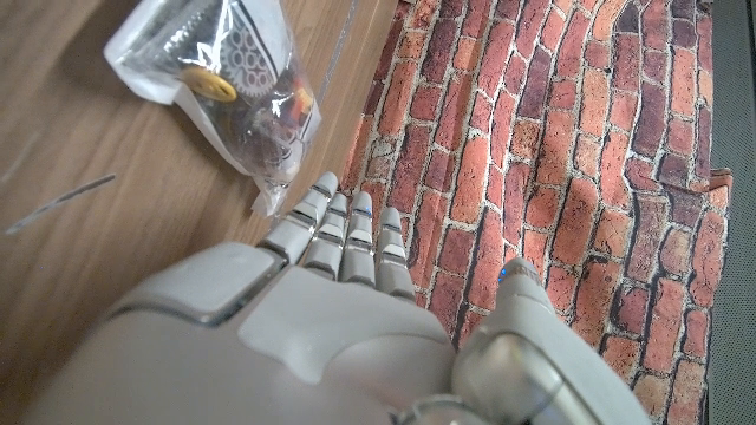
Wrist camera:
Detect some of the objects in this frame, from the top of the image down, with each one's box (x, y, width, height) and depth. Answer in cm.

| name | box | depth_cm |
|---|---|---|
| brick pattern cloth | [343, 0, 386, 424] | 59.5 |
| clear plastic bag | [105, 0, 215, 215] | 12.6 |
| yellow plastic ring | [181, 66, 56, 37] | 12.2 |

